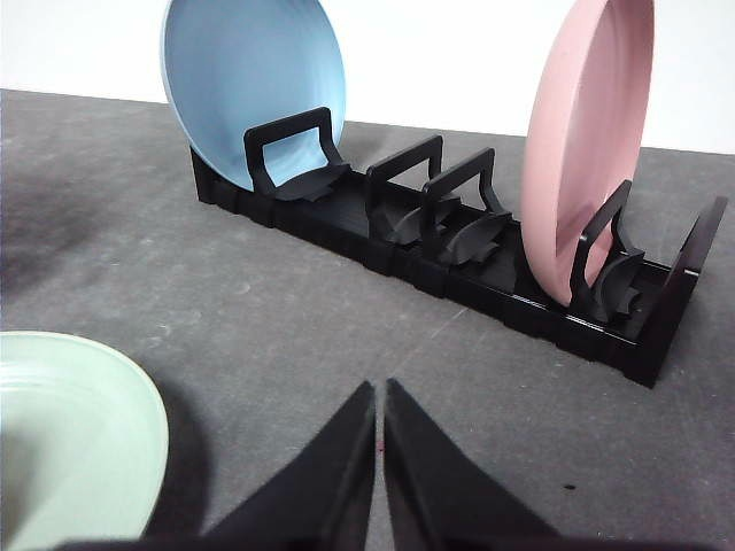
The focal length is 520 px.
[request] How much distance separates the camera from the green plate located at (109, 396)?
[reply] 10.4 in.
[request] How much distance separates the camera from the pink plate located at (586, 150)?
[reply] 14.3 in.
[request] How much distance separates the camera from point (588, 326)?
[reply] 12.3 in.
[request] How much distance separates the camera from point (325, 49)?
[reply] 20.2 in.
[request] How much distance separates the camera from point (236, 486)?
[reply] 9.4 in.
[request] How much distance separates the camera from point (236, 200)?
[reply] 18.2 in.
